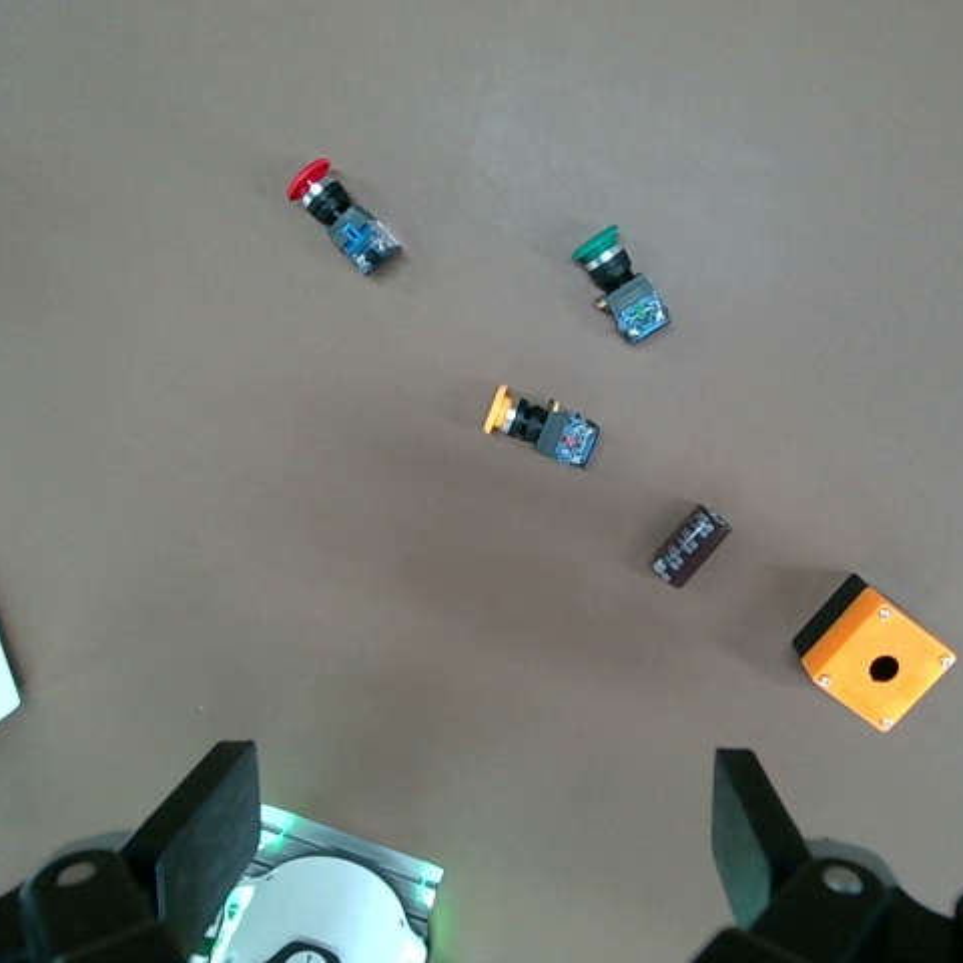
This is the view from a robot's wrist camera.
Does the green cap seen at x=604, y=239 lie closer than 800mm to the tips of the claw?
Yes.
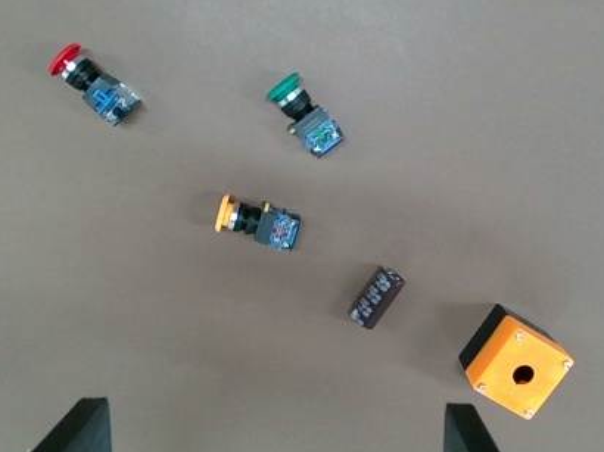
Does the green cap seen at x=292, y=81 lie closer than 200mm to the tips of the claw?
No.
